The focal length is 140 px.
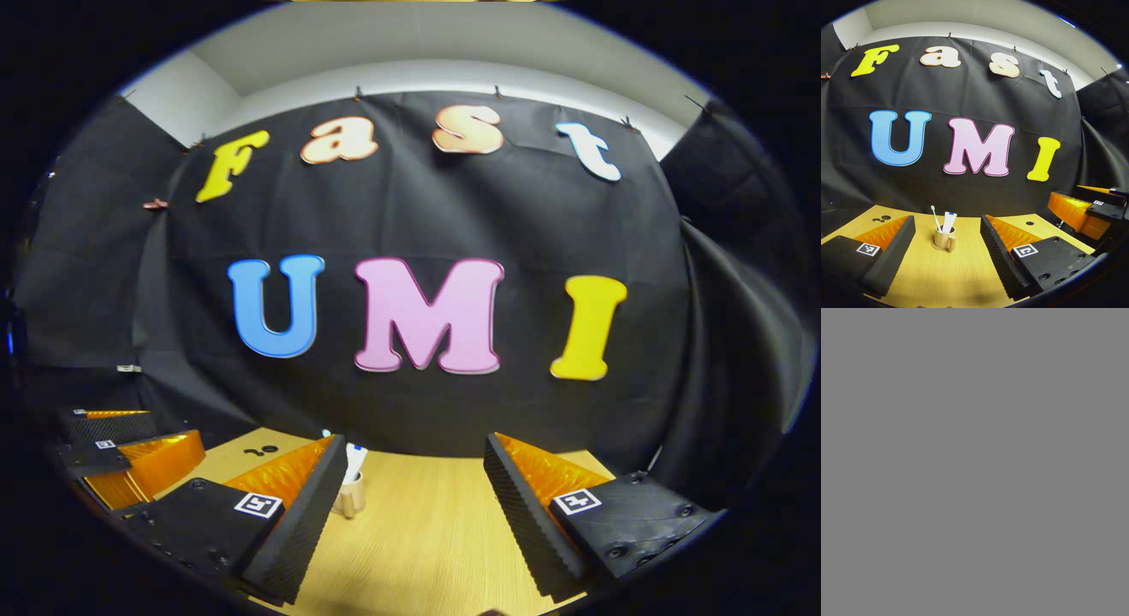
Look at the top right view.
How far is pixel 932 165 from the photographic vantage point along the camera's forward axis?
64.2cm

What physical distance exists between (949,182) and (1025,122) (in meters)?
0.563

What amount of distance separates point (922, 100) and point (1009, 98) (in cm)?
47.6

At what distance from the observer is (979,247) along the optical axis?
0.431 m

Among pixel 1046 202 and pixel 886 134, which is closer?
pixel 886 134

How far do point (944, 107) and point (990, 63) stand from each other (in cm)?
46.3

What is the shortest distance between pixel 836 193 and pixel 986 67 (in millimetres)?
1221

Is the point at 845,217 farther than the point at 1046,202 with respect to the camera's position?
No

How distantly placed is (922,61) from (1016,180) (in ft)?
3.184

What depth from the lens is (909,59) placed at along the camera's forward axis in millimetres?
587

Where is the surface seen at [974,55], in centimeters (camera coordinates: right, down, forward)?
(3.5, -72.9, 67.9)

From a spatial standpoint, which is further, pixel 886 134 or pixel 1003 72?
pixel 1003 72

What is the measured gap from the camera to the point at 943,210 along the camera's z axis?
697mm

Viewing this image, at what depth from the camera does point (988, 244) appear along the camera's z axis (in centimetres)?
10.6

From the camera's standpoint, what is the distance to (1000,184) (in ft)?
2.381

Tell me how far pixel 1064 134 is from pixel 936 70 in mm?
926

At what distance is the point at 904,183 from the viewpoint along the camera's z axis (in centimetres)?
62.7

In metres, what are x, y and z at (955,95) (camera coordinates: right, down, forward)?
(-0.090, -0.347, 0.653)

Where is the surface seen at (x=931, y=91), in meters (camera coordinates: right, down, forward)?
(-0.212, -0.379, 0.623)

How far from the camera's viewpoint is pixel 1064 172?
2.648 ft

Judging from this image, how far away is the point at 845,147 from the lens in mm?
489
